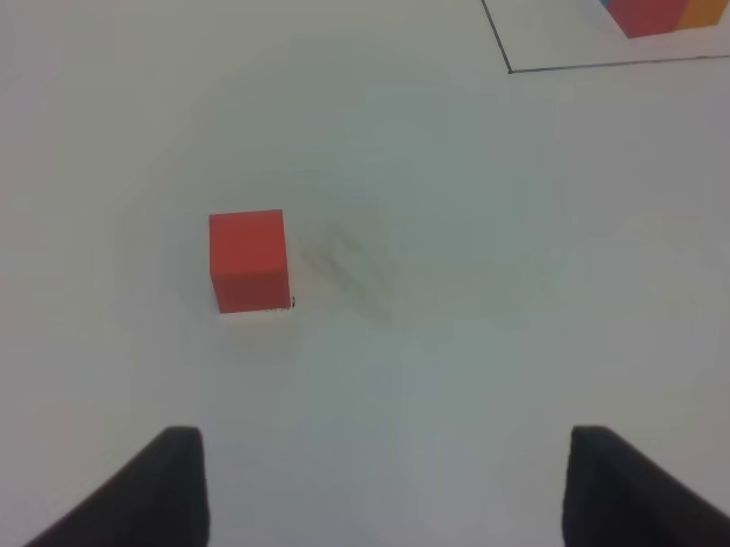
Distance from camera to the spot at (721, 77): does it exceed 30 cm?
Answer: Yep
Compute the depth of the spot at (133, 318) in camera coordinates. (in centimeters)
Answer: 38.9 cm
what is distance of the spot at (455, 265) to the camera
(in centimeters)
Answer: 41.8 cm
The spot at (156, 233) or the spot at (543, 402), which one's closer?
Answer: The spot at (543, 402)
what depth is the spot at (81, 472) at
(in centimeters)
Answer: 33.8 cm
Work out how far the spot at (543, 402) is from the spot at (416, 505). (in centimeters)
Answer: 8.3 cm
